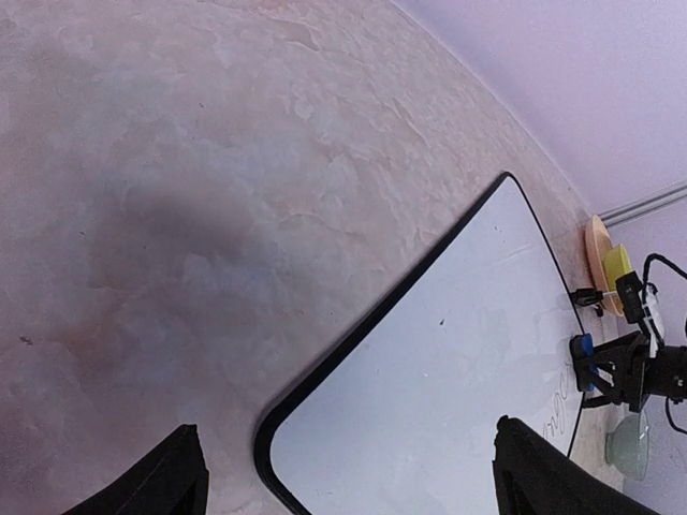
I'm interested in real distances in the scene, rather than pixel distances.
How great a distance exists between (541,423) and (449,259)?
19.9 centimetres

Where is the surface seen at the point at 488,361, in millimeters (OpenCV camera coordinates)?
(115, 81, 280)

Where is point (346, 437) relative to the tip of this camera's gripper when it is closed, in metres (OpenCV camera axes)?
(0.000, 0.042, 0.087)

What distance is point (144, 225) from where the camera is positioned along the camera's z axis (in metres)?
0.149

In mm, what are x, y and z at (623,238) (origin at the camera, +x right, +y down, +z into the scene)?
(681, -48, 754)

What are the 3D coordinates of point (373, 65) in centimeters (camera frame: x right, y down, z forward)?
(2.5, -16.9, 30.4)

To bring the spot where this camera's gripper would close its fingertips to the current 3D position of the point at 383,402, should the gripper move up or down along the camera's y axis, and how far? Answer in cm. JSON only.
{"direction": "down", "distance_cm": 3.1}

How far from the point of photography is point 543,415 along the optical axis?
0.320 metres

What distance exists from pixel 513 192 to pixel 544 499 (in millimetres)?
401

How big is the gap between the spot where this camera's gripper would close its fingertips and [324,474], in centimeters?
9.3

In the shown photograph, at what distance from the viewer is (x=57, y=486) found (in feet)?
0.308

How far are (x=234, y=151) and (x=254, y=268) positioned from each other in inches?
2.53

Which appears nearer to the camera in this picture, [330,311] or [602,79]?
[330,311]

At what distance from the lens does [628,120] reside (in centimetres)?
51.9

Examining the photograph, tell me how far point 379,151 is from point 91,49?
0.662ft

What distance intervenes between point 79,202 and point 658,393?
51.3 cm

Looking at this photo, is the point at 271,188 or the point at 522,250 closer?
the point at 271,188

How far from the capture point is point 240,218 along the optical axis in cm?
18.2

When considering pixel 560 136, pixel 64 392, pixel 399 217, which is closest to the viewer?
pixel 64 392

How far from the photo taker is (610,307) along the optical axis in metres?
0.556

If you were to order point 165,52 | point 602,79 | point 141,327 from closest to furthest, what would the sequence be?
point 141,327 < point 165,52 < point 602,79

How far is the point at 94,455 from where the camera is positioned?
10.8 cm

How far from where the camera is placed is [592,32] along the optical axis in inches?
15.55

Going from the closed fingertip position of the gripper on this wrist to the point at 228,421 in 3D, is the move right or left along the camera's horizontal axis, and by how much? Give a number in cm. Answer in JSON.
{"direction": "left", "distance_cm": 5.1}

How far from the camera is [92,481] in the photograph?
10.4 cm

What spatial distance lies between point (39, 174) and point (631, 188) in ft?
3.155

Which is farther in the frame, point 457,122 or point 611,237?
point 611,237
